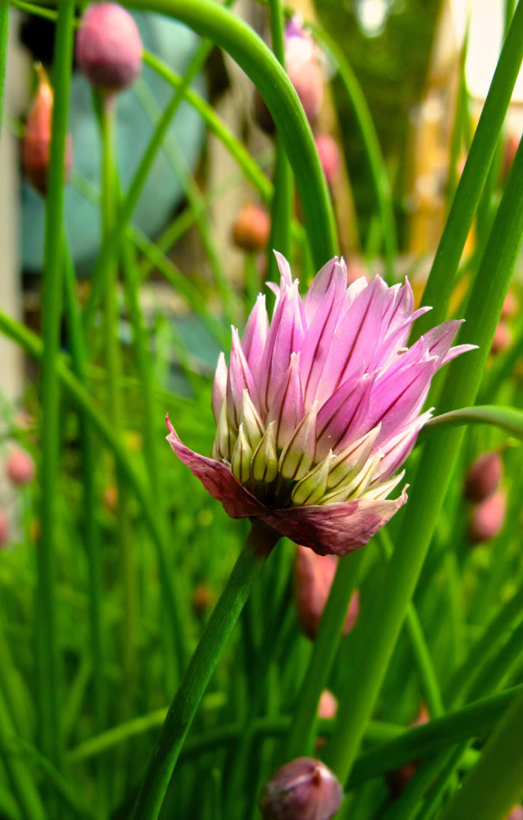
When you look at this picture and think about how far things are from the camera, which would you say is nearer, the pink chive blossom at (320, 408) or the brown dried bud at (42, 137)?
the pink chive blossom
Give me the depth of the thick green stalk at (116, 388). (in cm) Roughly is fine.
approx. 19 centimetres
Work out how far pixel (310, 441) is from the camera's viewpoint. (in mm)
approx. 108 millimetres
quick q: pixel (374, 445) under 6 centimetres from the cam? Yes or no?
no
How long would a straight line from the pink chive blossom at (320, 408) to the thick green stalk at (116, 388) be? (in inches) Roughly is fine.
approx. 3 inches
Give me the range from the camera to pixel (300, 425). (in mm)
approx. 108 millimetres
